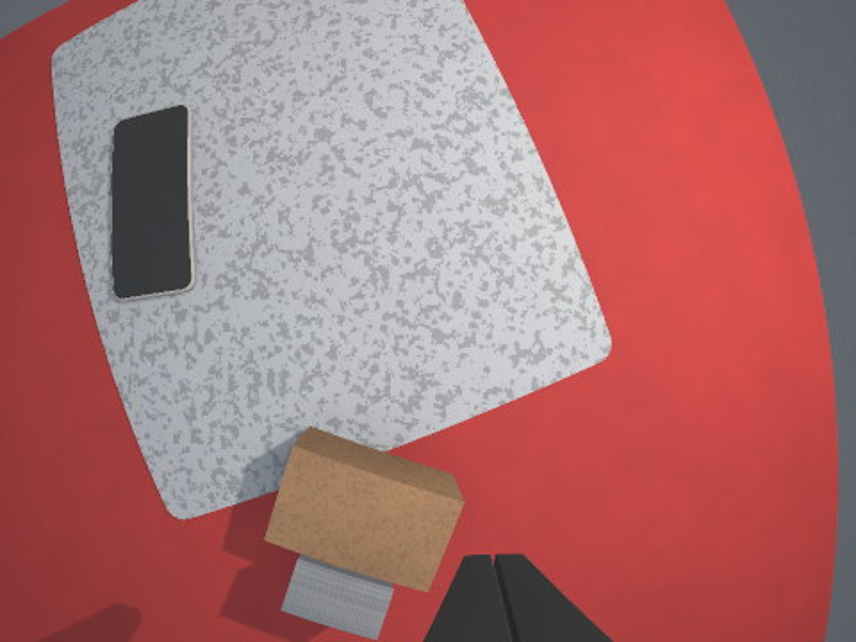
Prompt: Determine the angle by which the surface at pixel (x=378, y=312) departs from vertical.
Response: 90 degrees

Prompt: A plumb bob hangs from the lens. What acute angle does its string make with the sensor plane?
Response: 86 degrees

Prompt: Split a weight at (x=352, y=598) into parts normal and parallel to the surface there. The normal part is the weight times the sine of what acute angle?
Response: 74 degrees

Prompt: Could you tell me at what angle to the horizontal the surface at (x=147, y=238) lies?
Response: 0 degrees

